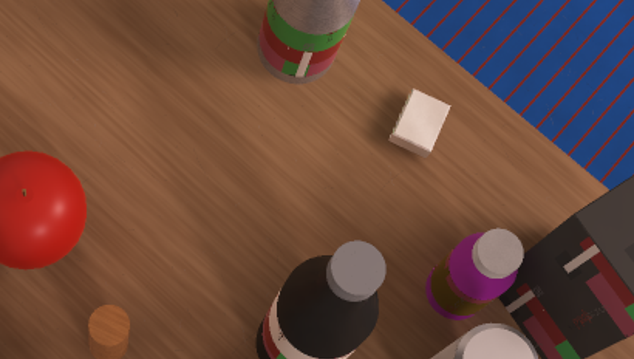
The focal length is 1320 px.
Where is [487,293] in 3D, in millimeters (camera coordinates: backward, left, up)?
(-887, -111, -74)

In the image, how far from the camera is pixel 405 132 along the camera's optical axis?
38.74 inches

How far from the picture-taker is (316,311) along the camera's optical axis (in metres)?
0.776

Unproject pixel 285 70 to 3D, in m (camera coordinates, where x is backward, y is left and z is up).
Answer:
(-0.979, 0.023, 0.081)

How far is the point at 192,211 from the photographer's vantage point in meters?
0.958

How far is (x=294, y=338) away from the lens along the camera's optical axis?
0.806 meters

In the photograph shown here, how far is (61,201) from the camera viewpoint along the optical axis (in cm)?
87.4

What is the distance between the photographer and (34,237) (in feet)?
2.843

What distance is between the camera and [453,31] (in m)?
2.071

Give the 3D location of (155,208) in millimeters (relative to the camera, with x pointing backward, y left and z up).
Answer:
(-954, 117, -21)

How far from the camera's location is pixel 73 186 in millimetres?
887

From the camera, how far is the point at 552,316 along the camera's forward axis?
2.983 ft
